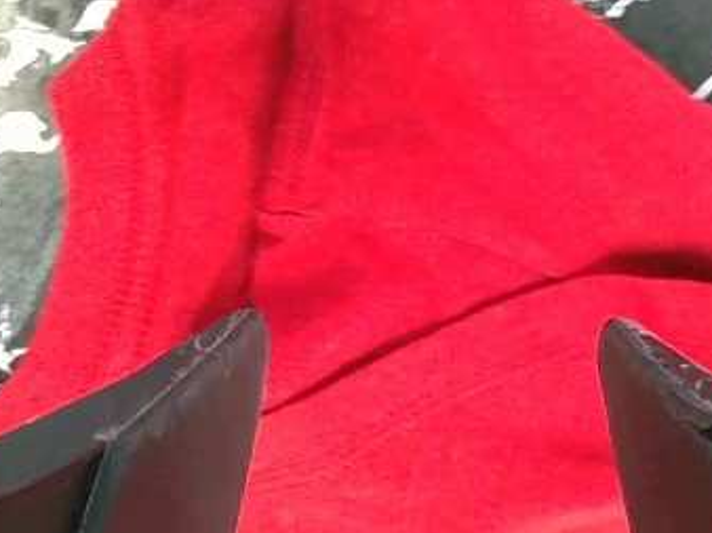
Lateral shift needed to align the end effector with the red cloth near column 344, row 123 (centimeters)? From here, 2.3 cm to the left.
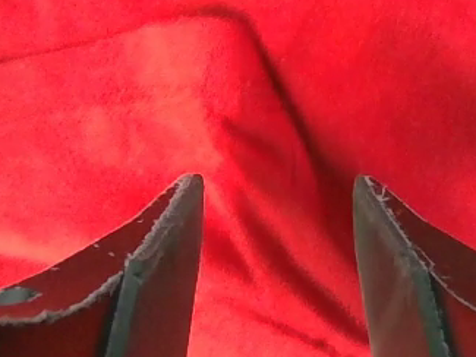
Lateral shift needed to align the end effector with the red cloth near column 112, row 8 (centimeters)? From here, 5.5 cm to the left.
